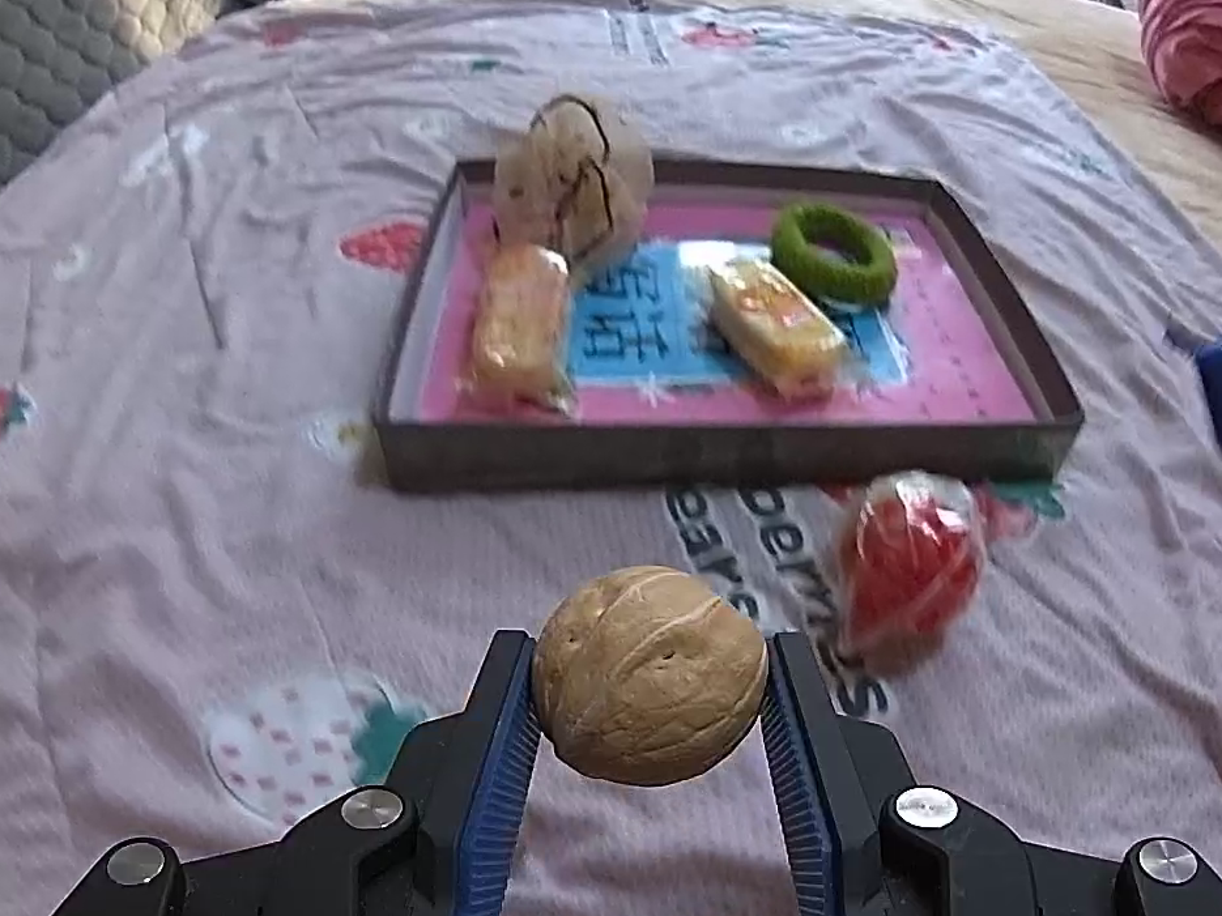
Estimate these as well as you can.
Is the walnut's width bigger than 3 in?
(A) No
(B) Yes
(A) No
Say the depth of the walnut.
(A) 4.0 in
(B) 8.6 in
(A) 4.0 in
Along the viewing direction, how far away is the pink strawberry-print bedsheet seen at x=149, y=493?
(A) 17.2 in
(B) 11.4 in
(B) 11.4 in
